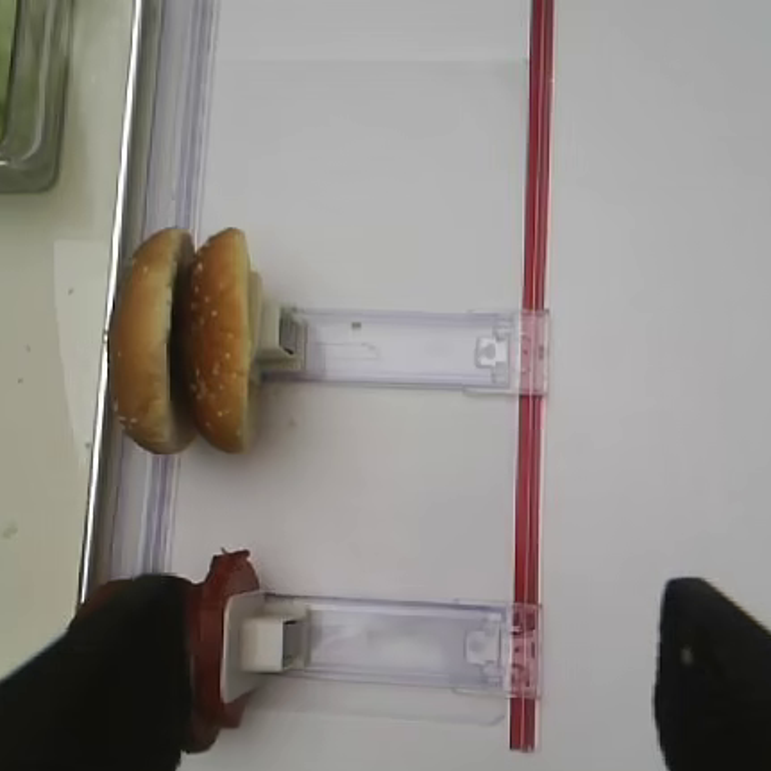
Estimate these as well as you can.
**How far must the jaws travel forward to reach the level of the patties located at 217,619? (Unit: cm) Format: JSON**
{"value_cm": 17.1}

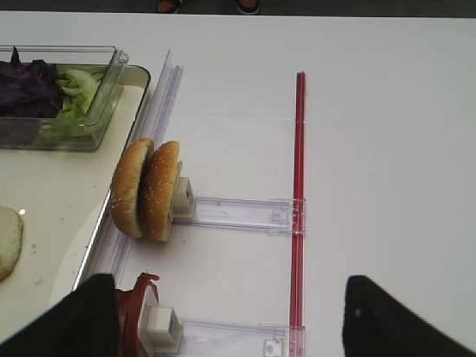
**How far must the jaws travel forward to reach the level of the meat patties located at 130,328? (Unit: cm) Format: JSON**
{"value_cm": 13.8}

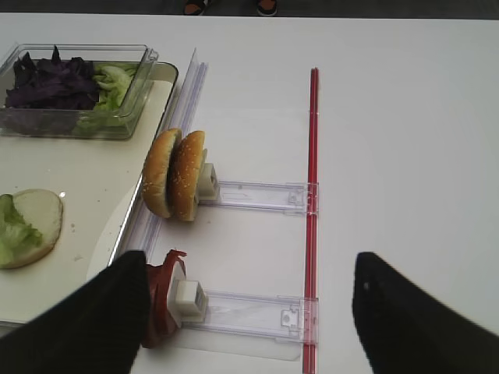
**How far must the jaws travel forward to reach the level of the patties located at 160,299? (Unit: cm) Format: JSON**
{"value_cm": 13.8}

